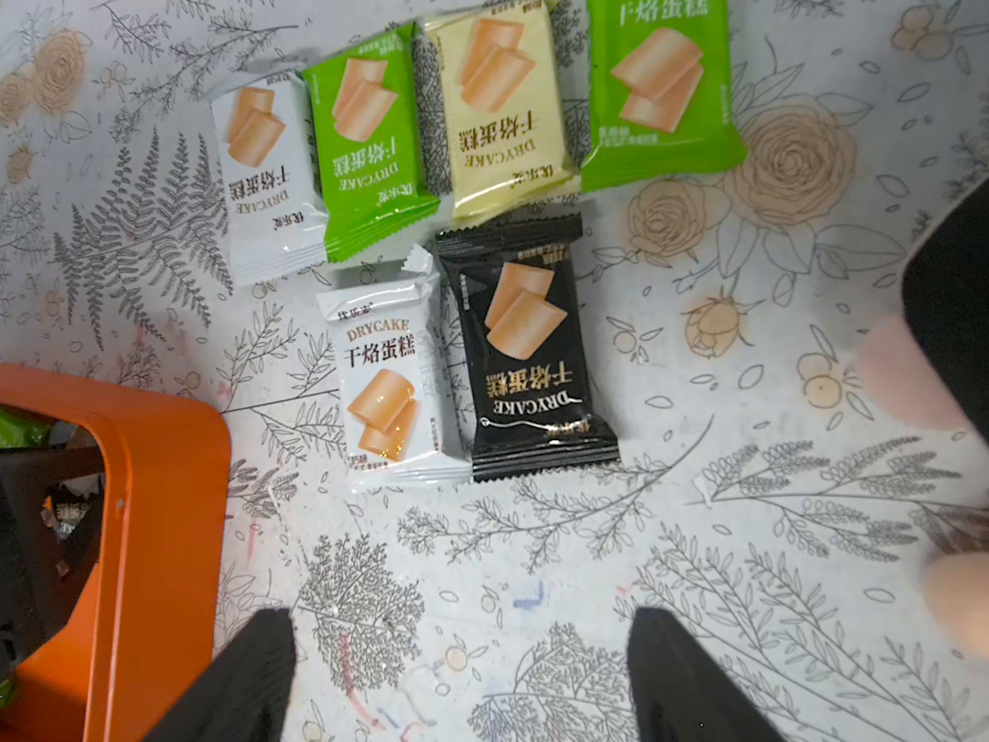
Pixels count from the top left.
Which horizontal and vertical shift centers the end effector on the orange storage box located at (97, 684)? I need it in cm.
left 13.6 centimetres / down 10.8 centimetres
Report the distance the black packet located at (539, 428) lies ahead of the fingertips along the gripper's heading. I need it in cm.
approx. 9.3 centimetres
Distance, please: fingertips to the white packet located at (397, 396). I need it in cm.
approx. 11.7 centimetres
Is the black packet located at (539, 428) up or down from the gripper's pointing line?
down
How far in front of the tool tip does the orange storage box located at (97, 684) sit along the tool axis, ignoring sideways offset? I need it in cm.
approx. 5.8 centimetres
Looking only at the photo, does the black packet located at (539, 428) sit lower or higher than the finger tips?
higher
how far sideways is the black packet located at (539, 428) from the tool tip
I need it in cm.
right 2.7 centimetres
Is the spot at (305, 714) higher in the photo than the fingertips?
no
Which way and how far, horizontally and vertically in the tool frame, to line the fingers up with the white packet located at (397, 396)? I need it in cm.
left 2.6 centimetres / down 2.4 centimetres
